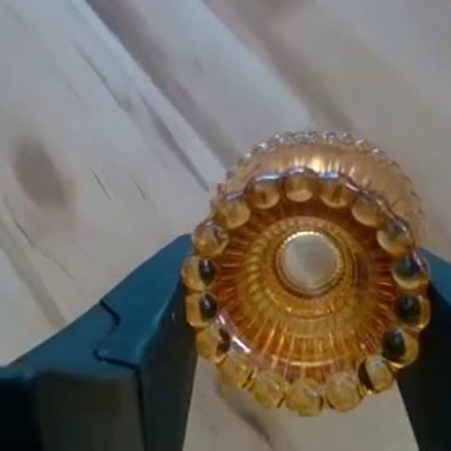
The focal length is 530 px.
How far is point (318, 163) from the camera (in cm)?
8.5
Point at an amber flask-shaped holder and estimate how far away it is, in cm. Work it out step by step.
Position in the image: (309, 276)
Opposite edges: (186, 284), (423, 263)
Size in pixels = √((423 − 186)² + (284 − 263)²) = 238 px
True size ≈ 3.7 cm
Distance = focal length × true size ÷ size in pixels = 530 × 3.7 ÷ 238 = 8.2 cm
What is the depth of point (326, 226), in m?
0.083
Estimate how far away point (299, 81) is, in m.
0.238
